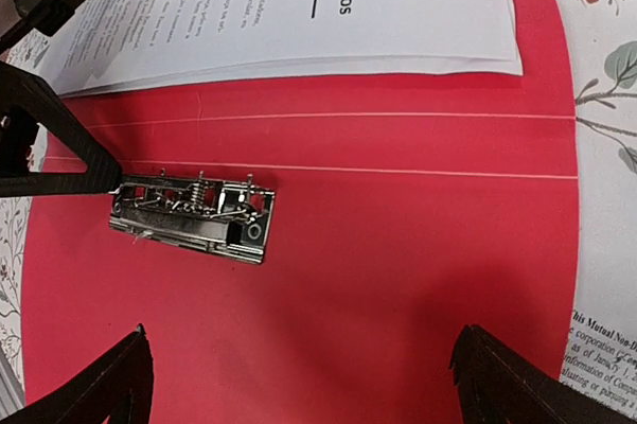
If a line-scan sensor read this frame column by column starting from the right edge, which would it capture first, the metal clip or the folder?

The folder

If the metal clip were pushed a little toward the left edge of the frame, would it get farther from the centre?

Yes

